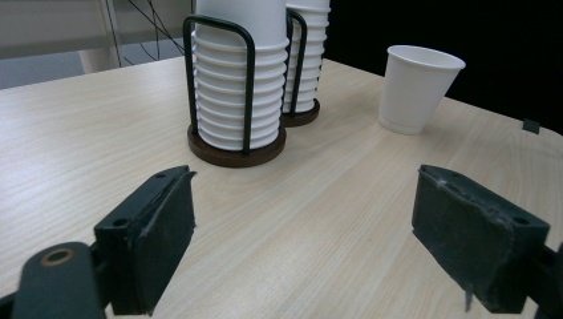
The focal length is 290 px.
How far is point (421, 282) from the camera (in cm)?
19.9
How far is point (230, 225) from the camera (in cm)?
22.4
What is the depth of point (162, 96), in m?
0.396
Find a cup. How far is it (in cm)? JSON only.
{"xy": [422, 69], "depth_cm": 31.7}
